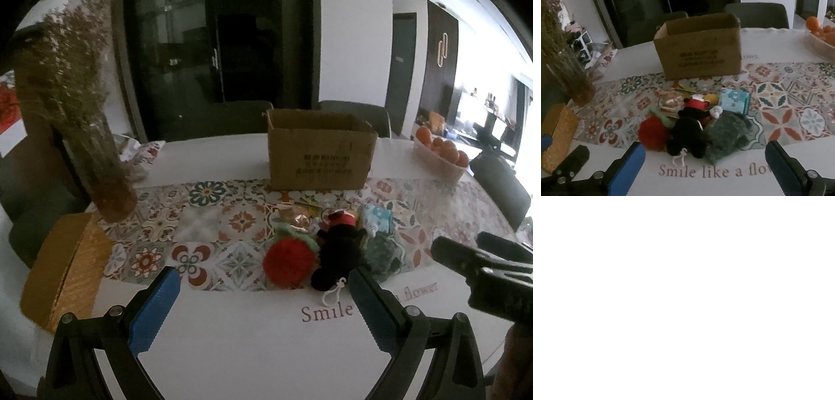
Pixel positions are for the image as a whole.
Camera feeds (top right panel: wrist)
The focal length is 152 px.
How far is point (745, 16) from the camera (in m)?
0.675
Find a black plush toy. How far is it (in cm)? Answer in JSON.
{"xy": [688, 134], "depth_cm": 28.4}
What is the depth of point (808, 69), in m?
0.418
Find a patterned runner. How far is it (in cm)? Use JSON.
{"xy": [801, 102], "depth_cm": 34.3}
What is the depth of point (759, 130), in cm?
31.7
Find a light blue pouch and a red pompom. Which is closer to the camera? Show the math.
Light blue pouch: at (734, 100), depth ≈ 33.0 cm
Red pompom: at (652, 133), depth ≈ 29.6 cm
Comparison: 29.6 < 33.0
Answer: red pompom
